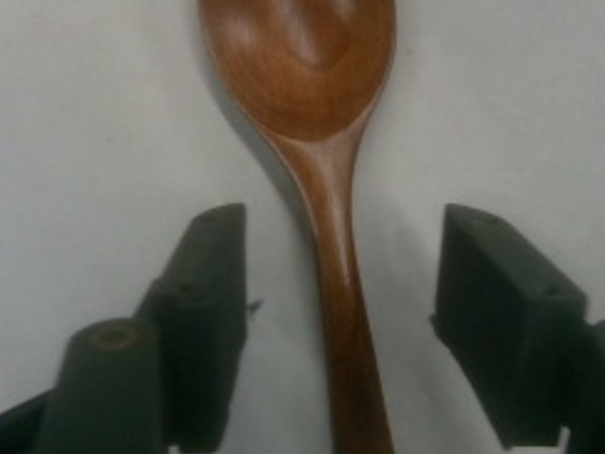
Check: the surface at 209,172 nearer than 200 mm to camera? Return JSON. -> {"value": true}
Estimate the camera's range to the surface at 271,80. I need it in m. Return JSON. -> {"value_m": 0.095}
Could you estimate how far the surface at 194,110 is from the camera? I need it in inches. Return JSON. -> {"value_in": 4.9}
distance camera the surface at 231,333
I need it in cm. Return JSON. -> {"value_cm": 8.2}
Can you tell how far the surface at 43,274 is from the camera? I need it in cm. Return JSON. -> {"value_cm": 12.2}
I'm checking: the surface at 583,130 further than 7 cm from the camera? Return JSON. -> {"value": true}
